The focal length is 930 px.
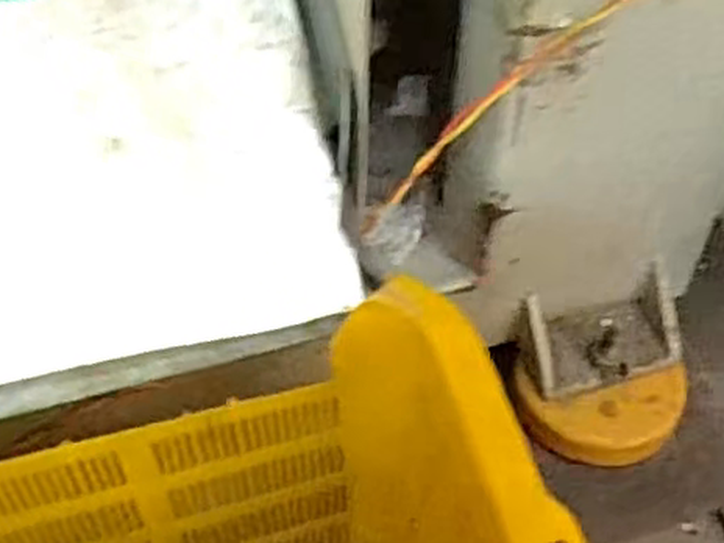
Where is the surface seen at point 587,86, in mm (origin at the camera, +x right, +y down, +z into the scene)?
(132, -108, 543)

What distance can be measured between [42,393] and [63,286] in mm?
60

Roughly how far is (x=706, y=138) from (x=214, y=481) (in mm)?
391

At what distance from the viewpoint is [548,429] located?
2.339 feet

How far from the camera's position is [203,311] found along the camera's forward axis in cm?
51.9

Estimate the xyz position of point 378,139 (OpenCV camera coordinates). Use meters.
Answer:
(0.014, -0.112, 0.786)

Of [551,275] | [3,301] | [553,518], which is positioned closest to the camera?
[553,518]

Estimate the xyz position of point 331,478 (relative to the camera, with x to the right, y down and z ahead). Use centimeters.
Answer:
(-2.0, 13.6, 60.9)

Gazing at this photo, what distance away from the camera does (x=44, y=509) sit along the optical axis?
55.0 cm

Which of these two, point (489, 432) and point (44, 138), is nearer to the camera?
point (489, 432)

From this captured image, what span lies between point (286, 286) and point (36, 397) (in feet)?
0.476

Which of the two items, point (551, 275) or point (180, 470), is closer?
point (180, 470)

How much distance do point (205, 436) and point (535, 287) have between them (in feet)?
0.916

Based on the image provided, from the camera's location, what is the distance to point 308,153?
1.737ft

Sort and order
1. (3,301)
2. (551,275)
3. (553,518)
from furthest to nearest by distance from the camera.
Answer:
1. (551,275)
2. (3,301)
3. (553,518)

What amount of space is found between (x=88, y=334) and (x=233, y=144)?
0.439ft

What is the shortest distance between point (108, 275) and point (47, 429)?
0.157 metres

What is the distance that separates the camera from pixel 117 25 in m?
0.537

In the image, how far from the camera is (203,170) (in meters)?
0.530

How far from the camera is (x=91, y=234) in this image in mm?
517

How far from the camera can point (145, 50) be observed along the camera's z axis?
53.8cm

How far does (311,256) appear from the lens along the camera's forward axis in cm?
52.1

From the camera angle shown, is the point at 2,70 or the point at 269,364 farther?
the point at 269,364
